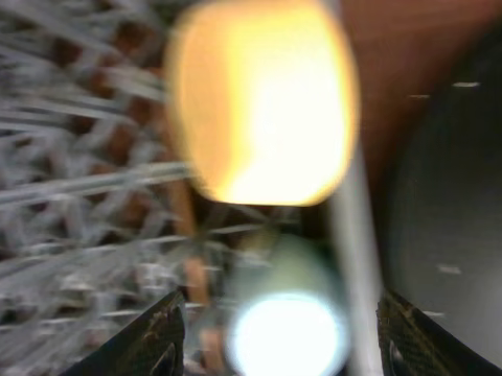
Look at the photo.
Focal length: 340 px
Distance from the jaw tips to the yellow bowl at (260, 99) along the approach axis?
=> about 78 mm
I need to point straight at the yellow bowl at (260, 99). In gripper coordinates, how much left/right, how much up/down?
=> left: 10 mm and up: 42 mm
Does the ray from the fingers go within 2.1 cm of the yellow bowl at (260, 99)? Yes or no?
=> no
